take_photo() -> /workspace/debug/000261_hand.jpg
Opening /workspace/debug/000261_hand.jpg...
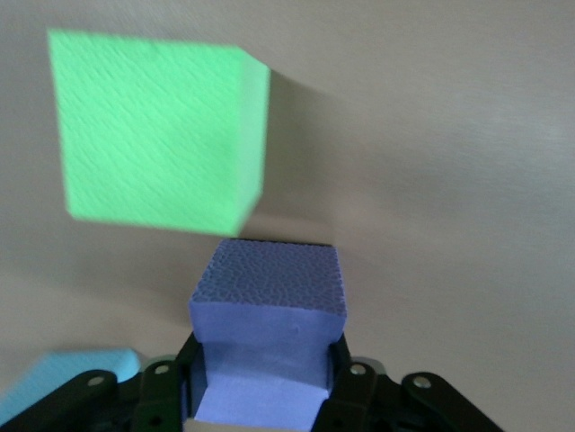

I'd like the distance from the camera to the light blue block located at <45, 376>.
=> 203mm
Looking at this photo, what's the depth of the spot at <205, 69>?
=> 104mm
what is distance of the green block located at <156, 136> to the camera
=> 111mm
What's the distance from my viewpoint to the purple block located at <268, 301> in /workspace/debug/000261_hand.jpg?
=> 130mm
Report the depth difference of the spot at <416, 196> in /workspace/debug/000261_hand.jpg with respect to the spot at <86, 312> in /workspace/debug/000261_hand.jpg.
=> -36mm
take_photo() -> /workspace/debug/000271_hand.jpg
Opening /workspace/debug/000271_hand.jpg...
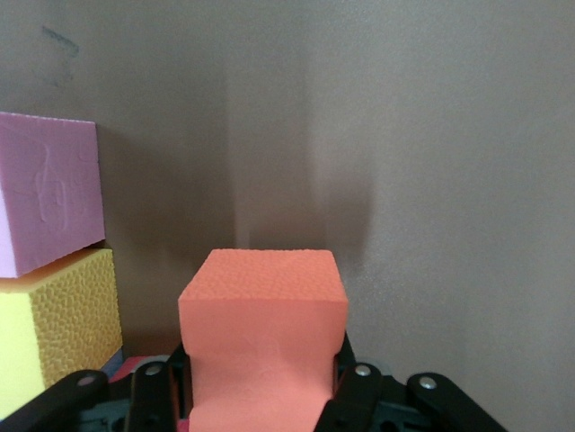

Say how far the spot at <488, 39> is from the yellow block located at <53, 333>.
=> 235mm
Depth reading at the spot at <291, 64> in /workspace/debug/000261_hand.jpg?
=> 159mm
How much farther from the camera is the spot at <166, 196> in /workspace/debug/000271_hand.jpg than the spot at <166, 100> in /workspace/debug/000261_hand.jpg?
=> 78mm
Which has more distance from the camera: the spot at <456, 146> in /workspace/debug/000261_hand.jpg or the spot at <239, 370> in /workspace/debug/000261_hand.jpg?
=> the spot at <456, 146> in /workspace/debug/000261_hand.jpg
